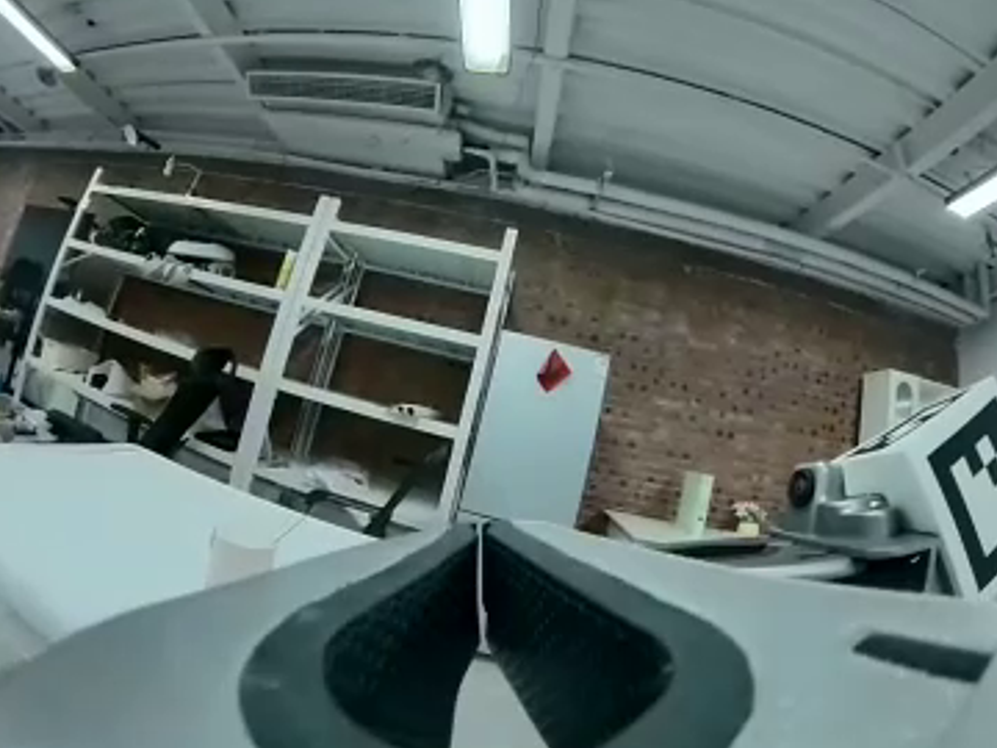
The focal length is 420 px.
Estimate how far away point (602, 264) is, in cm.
262.0
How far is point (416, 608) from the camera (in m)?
0.079
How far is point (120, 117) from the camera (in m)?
3.023
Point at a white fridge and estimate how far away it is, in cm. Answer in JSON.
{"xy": [544, 394], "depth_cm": 185.3}
